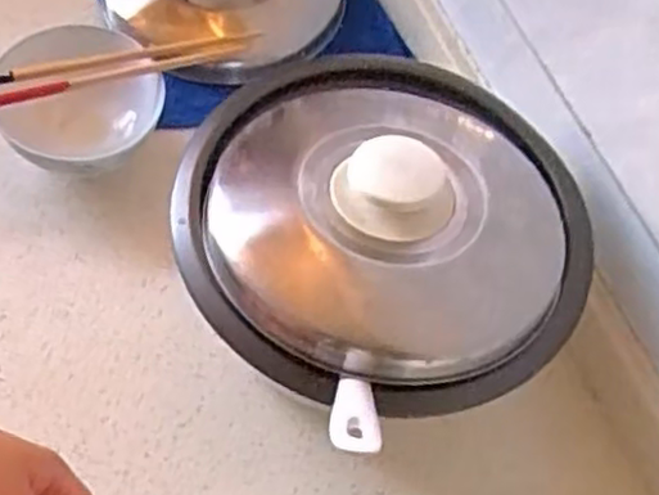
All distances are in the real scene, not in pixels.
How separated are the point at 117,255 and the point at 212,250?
156mm

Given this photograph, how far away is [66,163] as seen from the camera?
57.4cm

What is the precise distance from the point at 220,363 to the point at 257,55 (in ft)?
0.859

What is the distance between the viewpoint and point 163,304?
1.945 ft

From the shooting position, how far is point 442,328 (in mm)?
444

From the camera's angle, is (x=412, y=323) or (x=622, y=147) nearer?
(x=412, y=323)

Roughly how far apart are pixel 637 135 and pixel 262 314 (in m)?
0.253

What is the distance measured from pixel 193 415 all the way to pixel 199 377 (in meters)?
0.029

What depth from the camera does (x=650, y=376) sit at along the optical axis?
0.557 metres

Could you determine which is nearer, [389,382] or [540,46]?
[389,382]

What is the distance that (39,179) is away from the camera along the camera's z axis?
62.1cm

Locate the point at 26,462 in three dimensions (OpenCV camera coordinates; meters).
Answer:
(-0.154, 0.109, 0.410)

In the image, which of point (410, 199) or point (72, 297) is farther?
point (72, 297)

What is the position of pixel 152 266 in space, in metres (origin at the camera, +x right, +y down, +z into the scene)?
(-0.129, 0.014, 0.603)

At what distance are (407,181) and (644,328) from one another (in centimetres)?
20.2

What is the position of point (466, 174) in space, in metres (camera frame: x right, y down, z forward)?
(0.078, -0.042, 0.507)

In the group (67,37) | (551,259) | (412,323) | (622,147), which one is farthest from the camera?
(67,37)

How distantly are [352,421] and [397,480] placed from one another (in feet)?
0.511

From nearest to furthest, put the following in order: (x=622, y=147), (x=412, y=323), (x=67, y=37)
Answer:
(x=412, y=323) → (x=622, y=147) → (x=67, y=37)

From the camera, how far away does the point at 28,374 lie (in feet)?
1.791

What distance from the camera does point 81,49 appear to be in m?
0.604

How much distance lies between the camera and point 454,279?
462 mm

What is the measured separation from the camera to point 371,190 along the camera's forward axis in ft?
1.506
